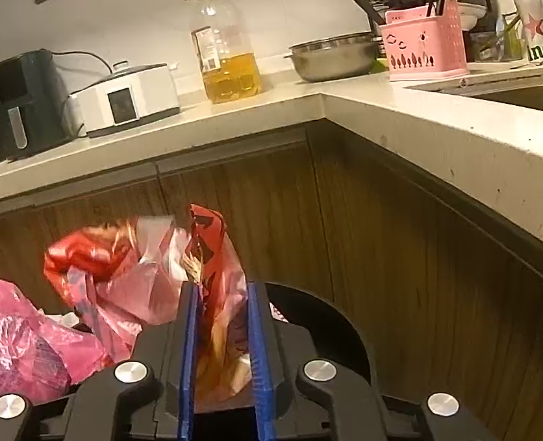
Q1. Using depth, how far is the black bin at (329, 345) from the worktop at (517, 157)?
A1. I'd say 16.4 cm.

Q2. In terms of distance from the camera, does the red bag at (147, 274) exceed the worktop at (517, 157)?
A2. no

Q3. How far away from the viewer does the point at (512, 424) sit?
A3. It's about 26.8 cm away.

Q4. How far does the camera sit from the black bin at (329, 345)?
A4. It's about 25.4 cm away.

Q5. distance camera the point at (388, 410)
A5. Maybe 7.5 cm.

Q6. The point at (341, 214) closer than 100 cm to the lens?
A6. yes

